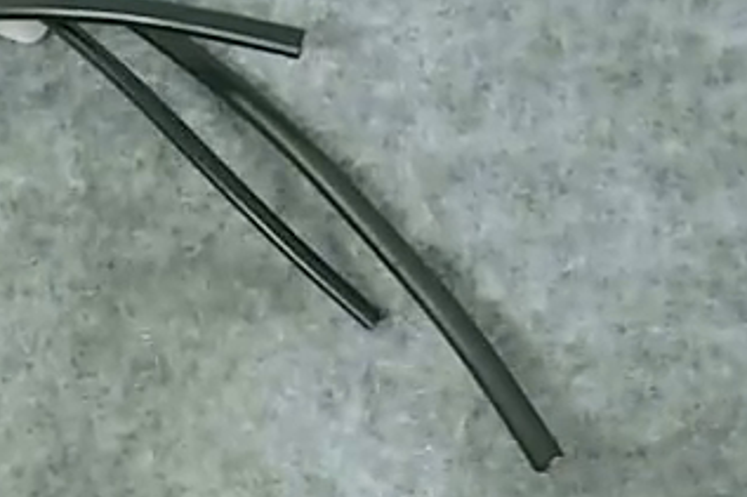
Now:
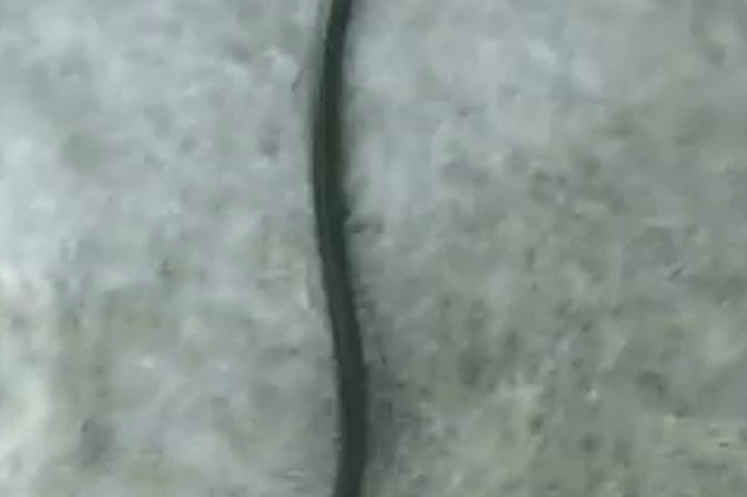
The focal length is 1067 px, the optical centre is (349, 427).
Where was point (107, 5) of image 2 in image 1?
[669, 484]
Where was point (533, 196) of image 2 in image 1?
out of view
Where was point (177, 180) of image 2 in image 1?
out of view
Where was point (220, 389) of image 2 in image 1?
out of view
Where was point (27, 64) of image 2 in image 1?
out of view
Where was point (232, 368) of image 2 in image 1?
out of view
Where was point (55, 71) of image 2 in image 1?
out of view
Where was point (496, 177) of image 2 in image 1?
out of view
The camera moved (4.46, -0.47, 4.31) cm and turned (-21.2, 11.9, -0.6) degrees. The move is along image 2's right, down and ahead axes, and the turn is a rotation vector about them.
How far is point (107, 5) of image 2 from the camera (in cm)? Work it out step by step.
Same point in image 1: (669, 484)
Lens distortion: small
Corrected for the turn = (669, 484) rotated by (21.2, -11.9, 0.6) degrees = (447, 84)
Disparity in x = 447 − 107 = 340 px
Pixels from centre = 447 − 349 = 98 px
Depth = (focal length × move right − pixels from centre × move ahead) / disparity = (1067 × 4.46 − 98 × 4.31) / 340 = (4758.82 − 422.38) / 340 = 4336.44 / 340 = 12.8 cm
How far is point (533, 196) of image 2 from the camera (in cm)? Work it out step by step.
Same point in image 1: out of view, so can't triangulate
Depth by eye ≈ 13.2 cm
